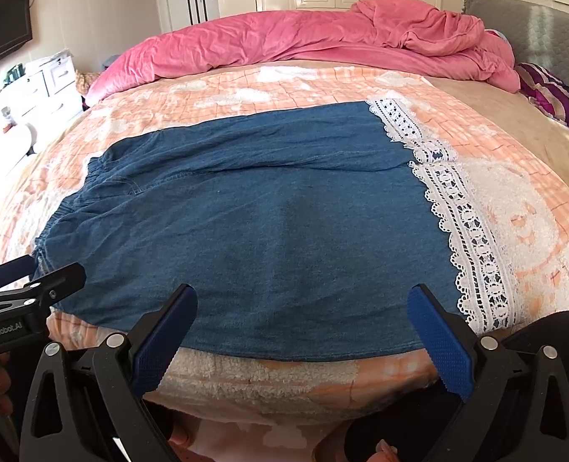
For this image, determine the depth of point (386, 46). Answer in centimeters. 64.3 centimeters
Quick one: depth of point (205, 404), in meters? 0.166 meters
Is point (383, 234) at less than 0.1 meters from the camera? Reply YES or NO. NO
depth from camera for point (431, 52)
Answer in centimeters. 58.4 centimeters
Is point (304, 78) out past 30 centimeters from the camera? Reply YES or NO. YES
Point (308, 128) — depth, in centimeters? 33.1 centimeters
